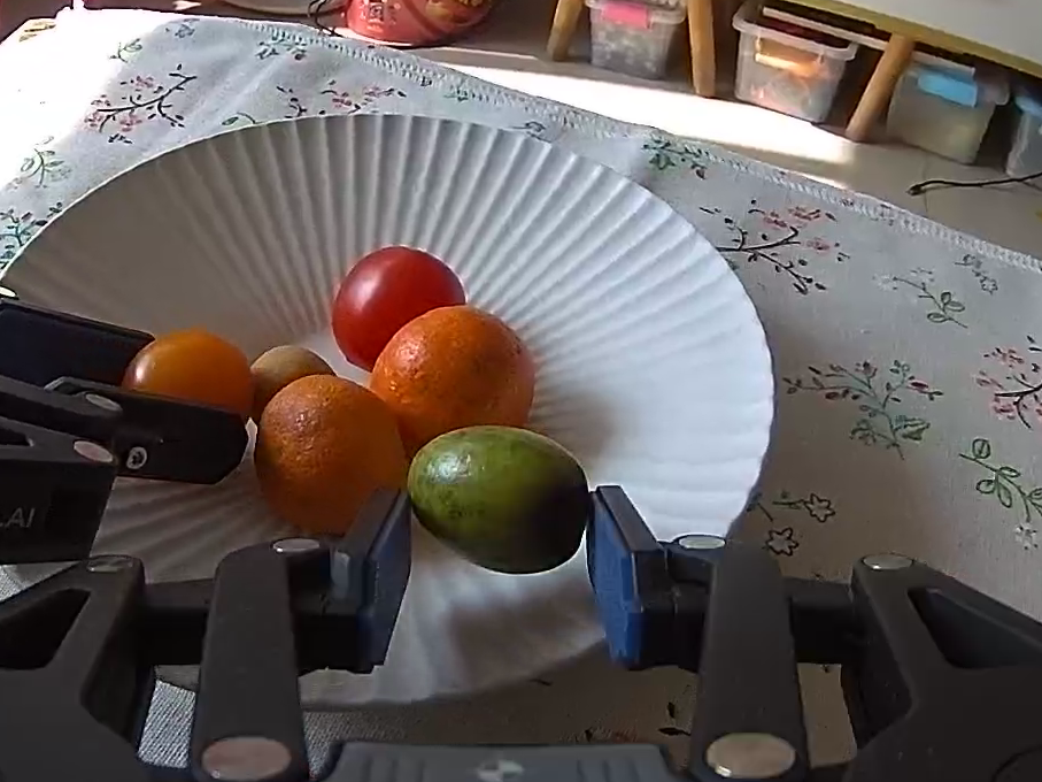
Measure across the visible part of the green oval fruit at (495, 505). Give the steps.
Real span ≈ 2.4 cm
Endpoints: (481, 565), (515, 428)
Span in pixels = √((515 - 481)² + (565 - 428)²) = 141 px
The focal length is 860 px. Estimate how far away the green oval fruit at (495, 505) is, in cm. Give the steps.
Distance = focal length · real span / span in pixels = 860 · 2.4 / 141 = 14.6 cm
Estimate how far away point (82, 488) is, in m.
0.118
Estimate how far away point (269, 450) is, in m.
0.188
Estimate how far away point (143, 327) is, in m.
0.235
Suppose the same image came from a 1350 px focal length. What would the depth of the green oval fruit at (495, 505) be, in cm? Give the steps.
Distance = focal length · real span / span in pixels = 1350 · 2.4 / 141 = 23.0 cm
